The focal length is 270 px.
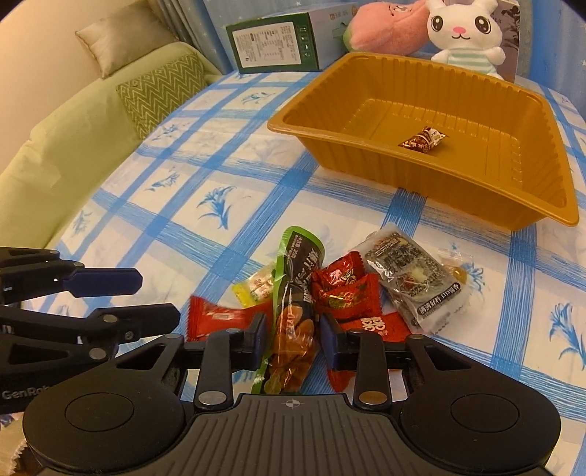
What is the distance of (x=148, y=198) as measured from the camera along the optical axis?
1.058 ft

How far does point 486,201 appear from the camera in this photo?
173mm

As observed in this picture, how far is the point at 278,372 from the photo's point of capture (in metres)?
0.124

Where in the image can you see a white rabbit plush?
(463, 33)

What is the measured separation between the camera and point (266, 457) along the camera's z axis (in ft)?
0.131

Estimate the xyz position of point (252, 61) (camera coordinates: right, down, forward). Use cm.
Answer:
(-8.4, -40.9, 47.5)

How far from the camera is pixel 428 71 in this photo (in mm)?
253

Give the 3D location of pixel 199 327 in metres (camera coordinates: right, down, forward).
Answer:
(-0.059, 0.047, 0.164)

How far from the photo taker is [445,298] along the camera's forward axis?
14.6 cm

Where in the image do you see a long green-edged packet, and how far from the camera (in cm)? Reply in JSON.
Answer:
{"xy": [293, 322], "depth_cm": 13.3}

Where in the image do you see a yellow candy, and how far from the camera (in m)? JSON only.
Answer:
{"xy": [253, 287], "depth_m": 0.202}

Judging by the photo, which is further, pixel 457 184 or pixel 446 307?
pixel 457 184

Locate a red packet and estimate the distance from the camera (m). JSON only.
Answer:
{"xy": [216, 318], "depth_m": 0.156}

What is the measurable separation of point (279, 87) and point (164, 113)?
843mm

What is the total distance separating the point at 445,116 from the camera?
278mm

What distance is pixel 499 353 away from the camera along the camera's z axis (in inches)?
5.51

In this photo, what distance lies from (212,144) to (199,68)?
1.013m

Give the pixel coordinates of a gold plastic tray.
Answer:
[457,183]

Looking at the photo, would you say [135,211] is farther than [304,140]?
Yes

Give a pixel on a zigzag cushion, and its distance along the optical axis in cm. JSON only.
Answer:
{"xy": [161, 91], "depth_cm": 93.7}

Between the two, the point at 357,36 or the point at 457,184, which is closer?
the point at 457,184

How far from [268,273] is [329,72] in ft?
0.797

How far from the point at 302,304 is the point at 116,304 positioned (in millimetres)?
212
